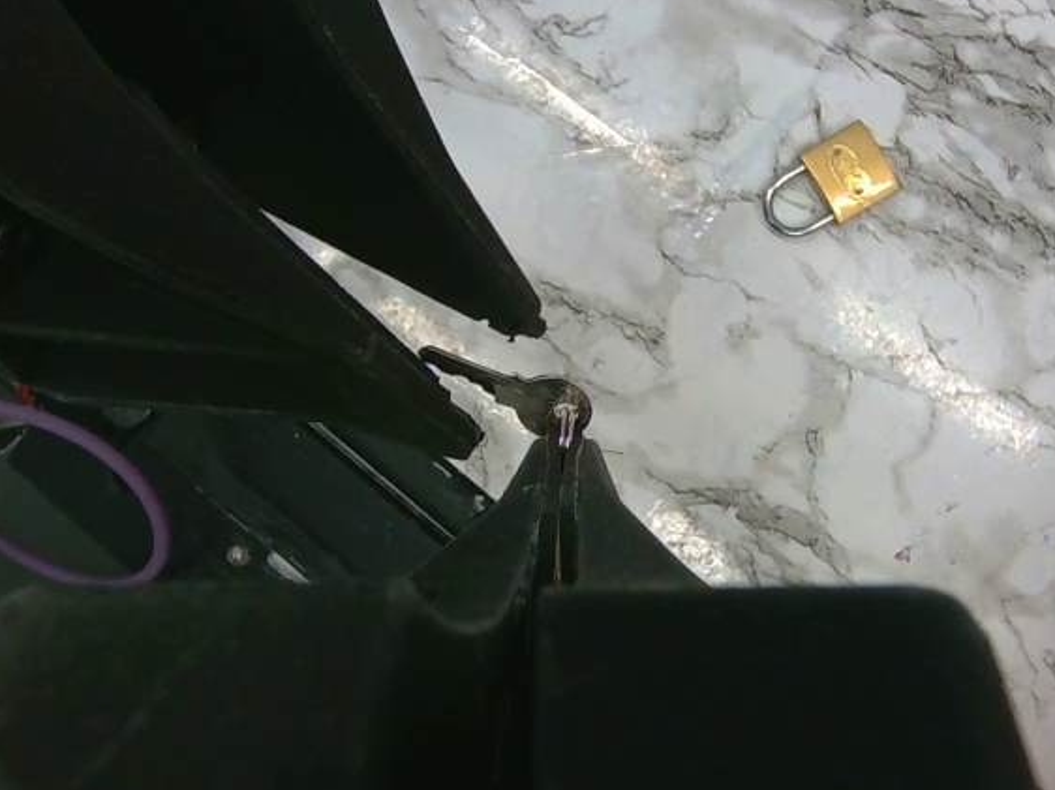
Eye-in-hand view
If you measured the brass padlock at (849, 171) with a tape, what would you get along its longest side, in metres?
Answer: Roughly 0.057m
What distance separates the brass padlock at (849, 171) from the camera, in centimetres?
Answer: Roughly 32.8cm
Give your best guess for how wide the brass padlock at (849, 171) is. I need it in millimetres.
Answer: Roughly 36mm
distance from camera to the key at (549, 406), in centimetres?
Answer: Roughly 14.4cm
